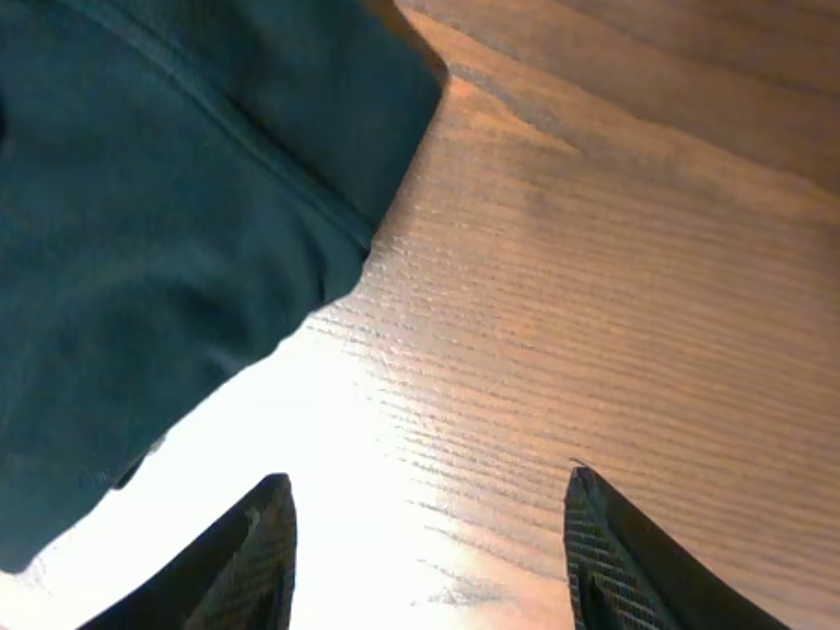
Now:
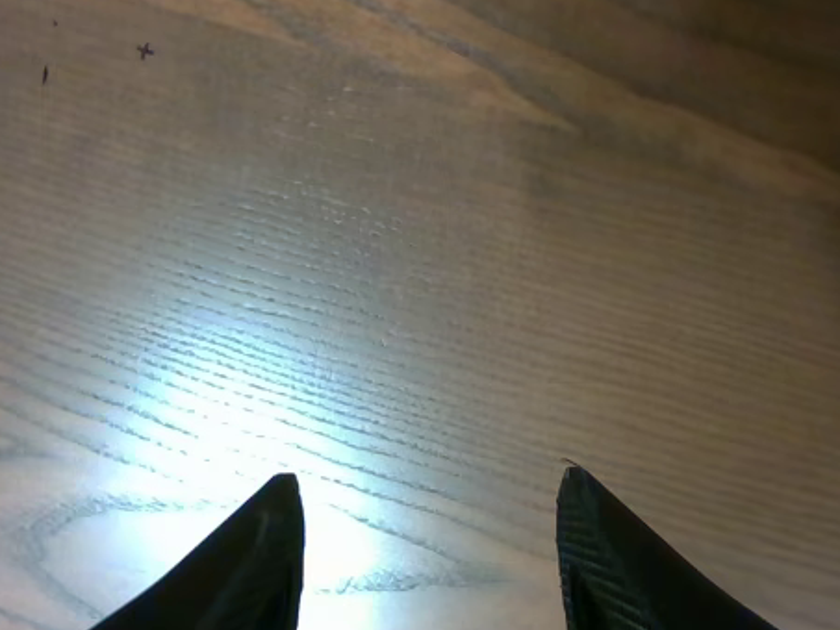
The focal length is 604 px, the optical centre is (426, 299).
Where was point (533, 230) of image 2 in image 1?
[533, 250]
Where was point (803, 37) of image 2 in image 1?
[798, 62]
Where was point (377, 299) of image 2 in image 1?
[379, 317]
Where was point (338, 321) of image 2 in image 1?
[340, 339]
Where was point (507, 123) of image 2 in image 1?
[507, 145]
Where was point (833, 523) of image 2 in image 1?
[833, 542]
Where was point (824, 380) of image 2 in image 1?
[822, 399]
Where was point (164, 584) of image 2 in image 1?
on the gripper
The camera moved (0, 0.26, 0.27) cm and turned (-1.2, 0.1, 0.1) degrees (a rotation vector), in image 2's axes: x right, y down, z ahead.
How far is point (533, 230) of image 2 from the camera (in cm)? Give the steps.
Same point in image 1: (533, 250)
Lens distortion: small
Corrected for the turn = (533, 250) rotated by (1.2, -0.1, -0.1) degrees = (532, 237)
Disparity in y = 237 − 230 = 7 px, too small to triangulate
Depth ≈ 23.0 cm
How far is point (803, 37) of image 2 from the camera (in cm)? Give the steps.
Same point in image 1: (798, 62)
Lens distortion: small
Corrected for the turn = (798, 62) rotated by (1.2, -0.1, -0.1) degrees = (799, 47)
Disparity in y = 47 − 37 = 10 px
Pixels from centre = 47 − 299 = -252 px
Depth = (focal length × move down − pixels from centre × move ahead) ÷ disparity = (604 × 0.26 − (-252) × 0.27) ÷ 10 = (157.04 − (-68.04)) ÷ 10 = 225.08 ÷ 10 = 22.5 cm
